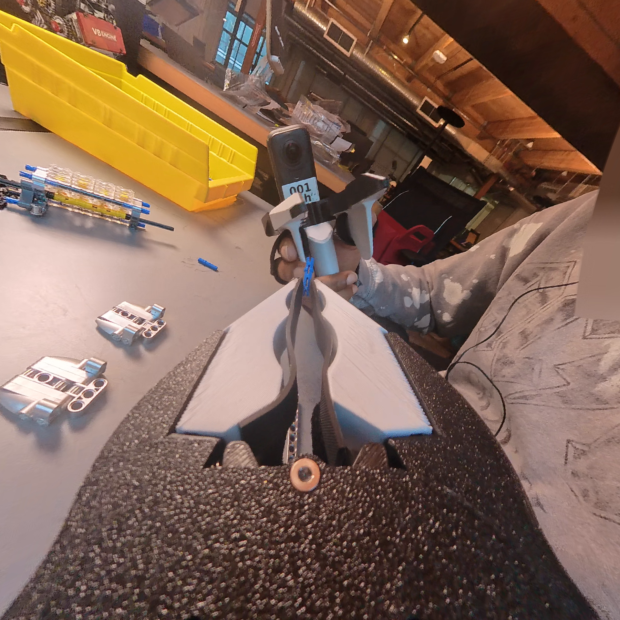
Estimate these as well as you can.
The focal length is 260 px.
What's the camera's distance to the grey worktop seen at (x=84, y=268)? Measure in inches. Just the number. 8.9
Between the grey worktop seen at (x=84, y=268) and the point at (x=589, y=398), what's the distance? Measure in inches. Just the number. 16.7
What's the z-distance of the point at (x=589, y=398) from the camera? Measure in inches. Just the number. 7.9
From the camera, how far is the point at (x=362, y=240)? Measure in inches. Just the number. 8.6
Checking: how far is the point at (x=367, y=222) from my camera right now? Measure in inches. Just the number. 7.8
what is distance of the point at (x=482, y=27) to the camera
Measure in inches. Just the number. 113.9
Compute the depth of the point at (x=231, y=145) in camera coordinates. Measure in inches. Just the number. 20.5
